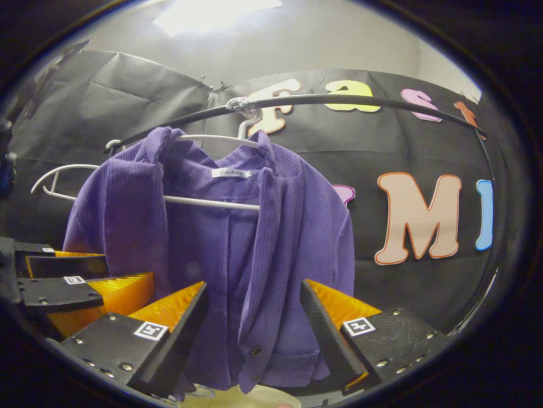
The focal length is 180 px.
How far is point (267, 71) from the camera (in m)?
0.770
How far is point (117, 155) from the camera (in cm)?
15.6
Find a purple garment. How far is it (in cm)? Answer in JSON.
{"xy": [189, 251], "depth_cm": 19.3}
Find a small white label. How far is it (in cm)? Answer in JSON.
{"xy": [224, 171], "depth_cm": 21.6}
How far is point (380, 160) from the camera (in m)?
0.435
